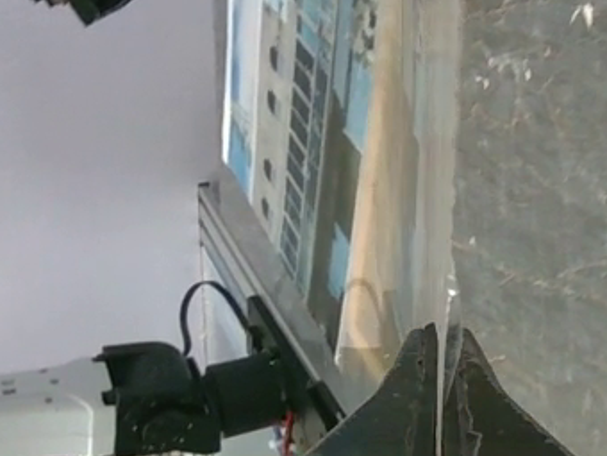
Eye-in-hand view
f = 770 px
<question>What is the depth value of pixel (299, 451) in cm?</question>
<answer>66.2 cm</answer>
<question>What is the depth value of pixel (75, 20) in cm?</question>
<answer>79.6 cm</answer>
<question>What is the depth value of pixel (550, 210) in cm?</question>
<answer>29.8 cm</answer>
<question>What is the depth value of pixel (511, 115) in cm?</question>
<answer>31.5 cm</answer>
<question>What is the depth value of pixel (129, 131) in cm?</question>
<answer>86.6 cm</answer>
